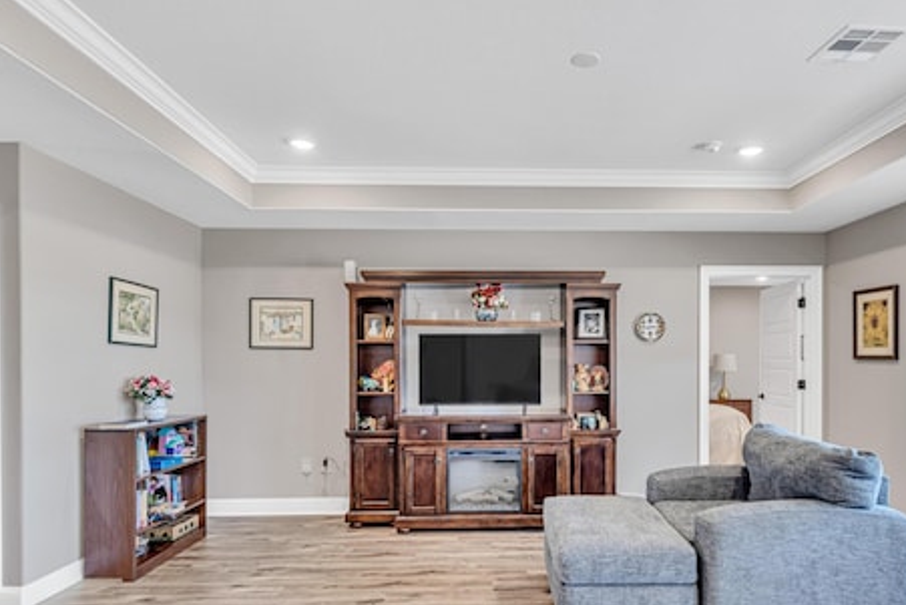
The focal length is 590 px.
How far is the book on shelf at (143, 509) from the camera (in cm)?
370.8
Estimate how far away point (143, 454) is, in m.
3.680
